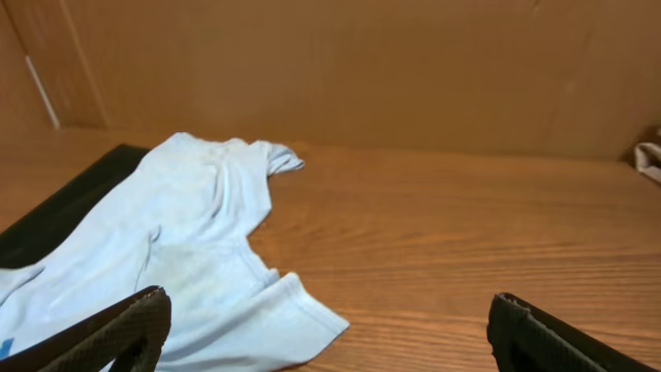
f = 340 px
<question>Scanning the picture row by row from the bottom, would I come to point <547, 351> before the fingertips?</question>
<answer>yes</answer>
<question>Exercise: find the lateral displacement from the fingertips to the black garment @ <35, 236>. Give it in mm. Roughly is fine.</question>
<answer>308 to the left</answer>
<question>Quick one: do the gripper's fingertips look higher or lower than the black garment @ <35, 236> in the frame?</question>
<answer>lower</answer>
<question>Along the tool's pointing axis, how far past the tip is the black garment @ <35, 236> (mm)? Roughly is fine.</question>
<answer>216</answer>
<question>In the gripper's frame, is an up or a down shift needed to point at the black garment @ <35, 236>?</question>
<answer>down</answer>
